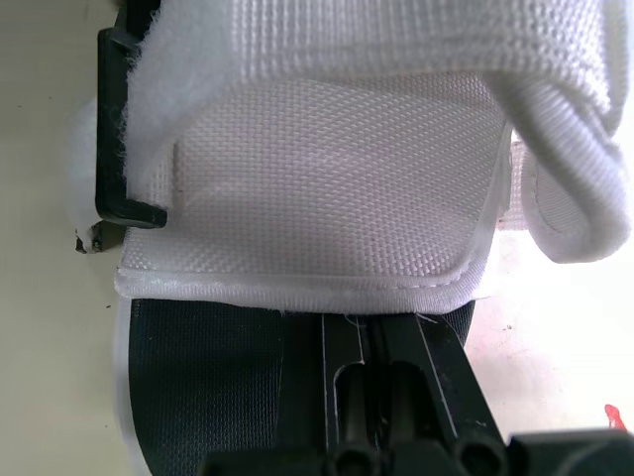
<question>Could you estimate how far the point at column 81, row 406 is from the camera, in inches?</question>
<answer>Close to 4.6 inches.</answer>
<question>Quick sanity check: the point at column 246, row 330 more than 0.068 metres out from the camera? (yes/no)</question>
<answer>Yes.</answer>
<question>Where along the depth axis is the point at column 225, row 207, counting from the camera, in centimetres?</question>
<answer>Depth: 7.1 centimetres.</answer>
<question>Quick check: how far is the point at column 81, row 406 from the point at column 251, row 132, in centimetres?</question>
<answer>They're about 10.5 centimetres apart.</answer>
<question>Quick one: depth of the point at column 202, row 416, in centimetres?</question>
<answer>The depth is 9.8 centimetres.</answer>
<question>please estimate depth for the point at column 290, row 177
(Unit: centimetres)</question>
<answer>Looks like 6.9 centimetres.</answer>
